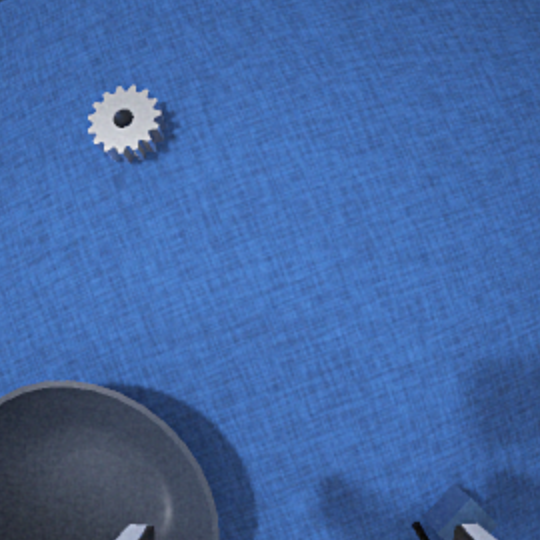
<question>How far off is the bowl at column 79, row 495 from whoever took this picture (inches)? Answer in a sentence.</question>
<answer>Along the camera's viewing axis, the bowl at column 79, row 495 is 9.8 inches out.</answer>
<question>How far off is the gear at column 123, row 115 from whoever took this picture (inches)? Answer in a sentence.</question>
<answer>Along the camera's viewing axis, the gear at column 123, row 115 is 10.4 inches out.</answer>
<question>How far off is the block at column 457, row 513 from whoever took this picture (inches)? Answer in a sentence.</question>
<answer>Along the camera's viewing axis, the block at column 457, row 513 is 9.1 inches out.</answer>
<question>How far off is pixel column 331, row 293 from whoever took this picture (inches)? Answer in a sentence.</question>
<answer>Along the camera's viewing axis, pixel column 331, row 293 is 10.6 inches out.</answer>
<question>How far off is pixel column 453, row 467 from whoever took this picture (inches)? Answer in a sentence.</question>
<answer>Along the camera's viewing axis, pixel column 453, row 467 is 10.2 inches out.</answer>
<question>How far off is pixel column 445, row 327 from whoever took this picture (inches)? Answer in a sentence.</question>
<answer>Along the camera's viewing axis, pixel column 445, row 327 is 10.6 inches out.</answer>
